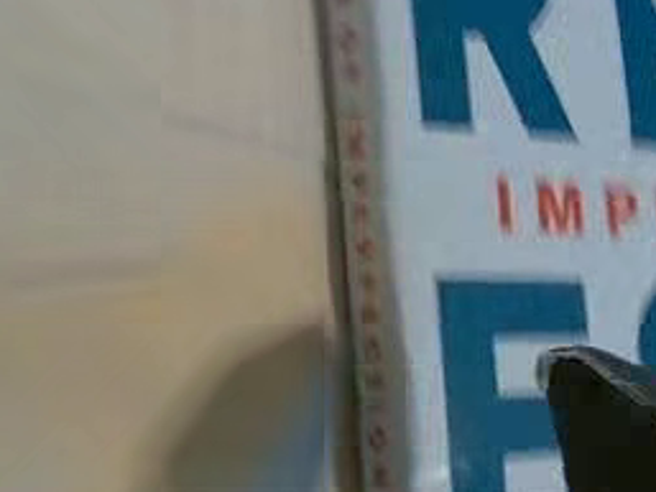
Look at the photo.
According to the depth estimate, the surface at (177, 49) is 12.8cm from the camera.
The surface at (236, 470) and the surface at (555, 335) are 4.4cm apart.
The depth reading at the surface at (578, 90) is 14.4cm.
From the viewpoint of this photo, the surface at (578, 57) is 14.5cm away.
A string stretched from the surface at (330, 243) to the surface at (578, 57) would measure 4.2cm.
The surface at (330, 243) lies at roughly 13.6cm from the camera.
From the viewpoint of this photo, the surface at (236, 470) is 12.5cm away.
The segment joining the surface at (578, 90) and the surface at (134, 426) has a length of 7.4cm.
